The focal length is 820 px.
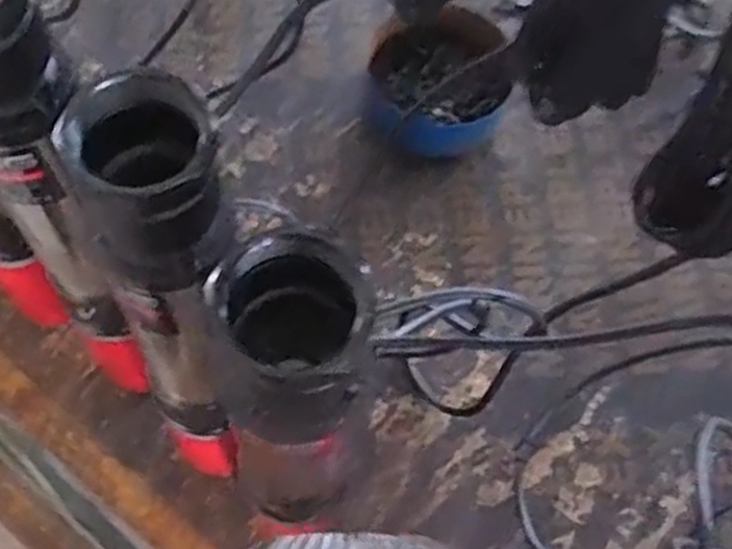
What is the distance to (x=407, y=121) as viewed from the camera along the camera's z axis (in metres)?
0.815

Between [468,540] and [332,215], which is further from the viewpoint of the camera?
[332,215]

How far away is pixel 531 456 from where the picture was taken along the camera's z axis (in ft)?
2.310

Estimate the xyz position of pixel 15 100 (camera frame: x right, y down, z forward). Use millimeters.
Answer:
(-156, -77, 361)

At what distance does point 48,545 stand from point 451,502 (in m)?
0.331

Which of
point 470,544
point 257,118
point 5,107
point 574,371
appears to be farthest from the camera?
point 257,118

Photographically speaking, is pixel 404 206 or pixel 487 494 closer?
pixel 487 494

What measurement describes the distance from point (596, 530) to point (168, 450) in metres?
0.367

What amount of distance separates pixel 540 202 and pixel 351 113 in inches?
8.21

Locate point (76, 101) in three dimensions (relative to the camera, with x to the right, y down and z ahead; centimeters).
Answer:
(-10.5, -6.2, 29.4)

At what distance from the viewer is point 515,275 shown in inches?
30.24

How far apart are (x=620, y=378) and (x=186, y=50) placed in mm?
539

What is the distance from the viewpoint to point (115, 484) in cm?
65.8

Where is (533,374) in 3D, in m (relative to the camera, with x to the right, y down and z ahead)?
(0.150, 0.090, 0.735)

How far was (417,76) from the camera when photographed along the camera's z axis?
32.22 inches

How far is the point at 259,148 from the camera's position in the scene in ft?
2.642

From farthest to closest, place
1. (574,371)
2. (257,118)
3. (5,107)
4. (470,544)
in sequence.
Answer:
(257,118)
(574,371)
(470,544)
(5,107)

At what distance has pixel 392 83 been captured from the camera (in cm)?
82.1

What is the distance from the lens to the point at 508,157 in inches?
32.70

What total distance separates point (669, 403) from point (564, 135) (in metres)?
0.284

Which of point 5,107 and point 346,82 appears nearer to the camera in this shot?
point 5,107

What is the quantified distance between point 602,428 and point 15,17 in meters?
0.582

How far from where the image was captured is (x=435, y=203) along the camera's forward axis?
2.608 ft
